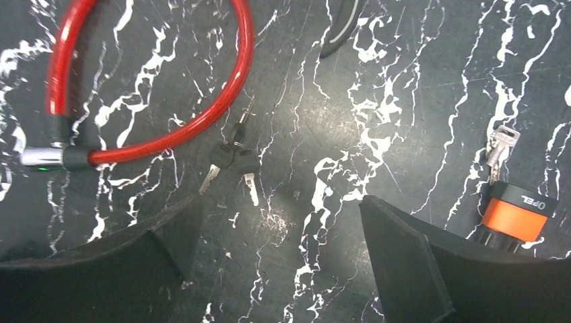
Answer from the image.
How much more must the gripper move forward for its fingers to be level with the silver key @ 499,144?
a) 5.5 cm b) 9.2 cm
Answer: b
Depth estimate for the silver barrel @ 41,158, please.
a) 25.7 cm b) 36.0 cm
Answer: a
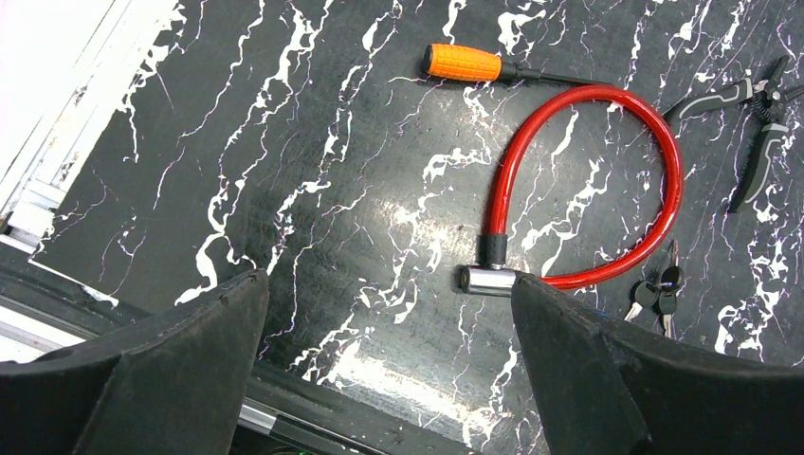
How much more must the gripper move forward for its fingers to be level with the orange-handled screwdriver @ 465,63?
a) 11.3 cm b) 24.1 cm c) 2.5 cm d) 5.3 cm
Answer: b
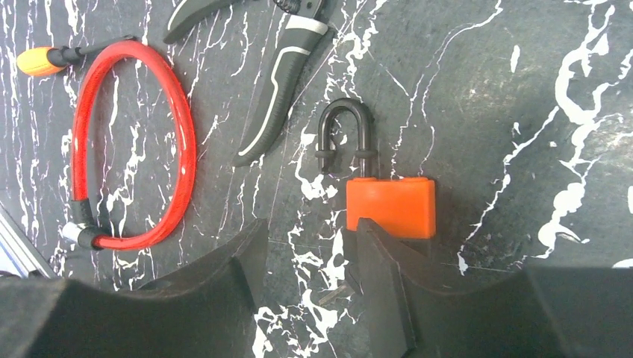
How much more must the gripper move forward for its fingers to be level with the black shackle @ 345,127?
a) 5.3 cm b) 3.5 cm
Answer: a
